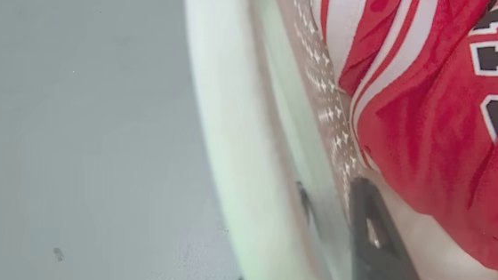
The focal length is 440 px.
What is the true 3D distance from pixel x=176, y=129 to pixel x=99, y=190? roughly 0.106 m
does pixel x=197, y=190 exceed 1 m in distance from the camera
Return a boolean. false
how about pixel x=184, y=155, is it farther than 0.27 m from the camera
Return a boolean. true
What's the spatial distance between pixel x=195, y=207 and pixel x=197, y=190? roughly 0.018 m
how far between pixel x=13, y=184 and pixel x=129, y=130 roughly 0.140 m
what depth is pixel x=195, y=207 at roughly 0.481 m
